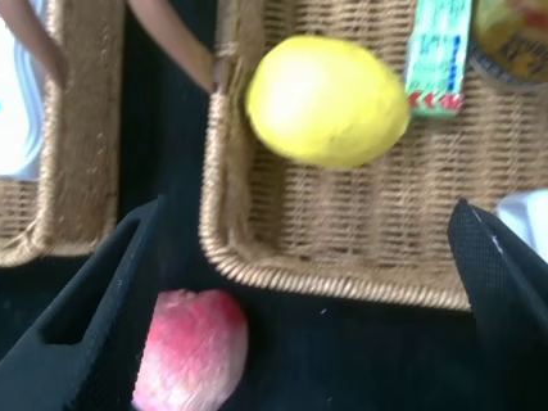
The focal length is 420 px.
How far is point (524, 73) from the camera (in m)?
0.207
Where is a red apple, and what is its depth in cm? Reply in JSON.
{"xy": [194, 358], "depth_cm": 20.2}
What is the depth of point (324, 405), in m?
0.251
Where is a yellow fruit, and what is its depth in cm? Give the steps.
Location: (327, 103)
Endpoints: (249, 87), (408, 117)
Span in pixels = √((408 - 249)² + (117 - 87)²) = 162 px
Real span ≈ 7.7 cm
Distance from the camera = focal length × real span / span in pixels = 420 × 7.7 / 162 = 20.0 cm
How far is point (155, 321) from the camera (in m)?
0.205
